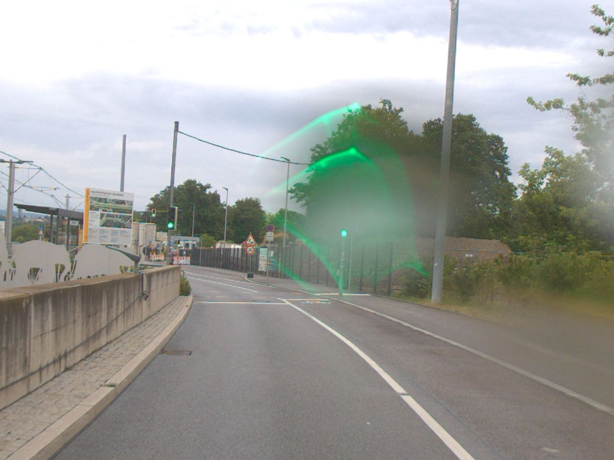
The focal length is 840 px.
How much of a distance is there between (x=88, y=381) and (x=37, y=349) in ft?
3.08

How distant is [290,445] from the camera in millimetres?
6869

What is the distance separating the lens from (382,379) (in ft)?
35.1

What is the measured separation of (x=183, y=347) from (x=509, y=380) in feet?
18.2

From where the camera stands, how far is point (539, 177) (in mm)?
35497

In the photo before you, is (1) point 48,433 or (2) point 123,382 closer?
(1) point 48,433

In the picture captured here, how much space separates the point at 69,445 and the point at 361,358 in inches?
272

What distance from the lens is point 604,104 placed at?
109ft

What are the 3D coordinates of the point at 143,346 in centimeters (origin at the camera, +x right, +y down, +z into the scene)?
(-248, 169, 1270)

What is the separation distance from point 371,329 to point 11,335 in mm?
11505

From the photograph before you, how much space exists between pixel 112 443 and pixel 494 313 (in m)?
18.9

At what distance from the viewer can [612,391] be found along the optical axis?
32.0 ft

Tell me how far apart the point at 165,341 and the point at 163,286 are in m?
7.31

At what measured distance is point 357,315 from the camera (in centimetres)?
2247

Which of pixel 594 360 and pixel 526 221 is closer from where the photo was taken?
pixel 594 360

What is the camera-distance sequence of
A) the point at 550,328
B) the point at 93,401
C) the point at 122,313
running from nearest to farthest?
1. the point at 93,401
2. the point at 122,313
3. the point at 550,328

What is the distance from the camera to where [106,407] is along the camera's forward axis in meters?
8.18

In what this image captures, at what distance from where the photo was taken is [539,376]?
1100 cm

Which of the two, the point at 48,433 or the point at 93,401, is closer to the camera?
the point at 48,433

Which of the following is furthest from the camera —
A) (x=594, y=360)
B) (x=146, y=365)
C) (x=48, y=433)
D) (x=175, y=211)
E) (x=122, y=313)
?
(x=175, y=211)

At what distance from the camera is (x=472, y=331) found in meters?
17.7

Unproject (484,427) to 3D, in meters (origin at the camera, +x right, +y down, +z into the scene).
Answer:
(1.67, 1.77, 7.90)

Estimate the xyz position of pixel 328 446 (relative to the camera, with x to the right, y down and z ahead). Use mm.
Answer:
(180, 1675, 6808)
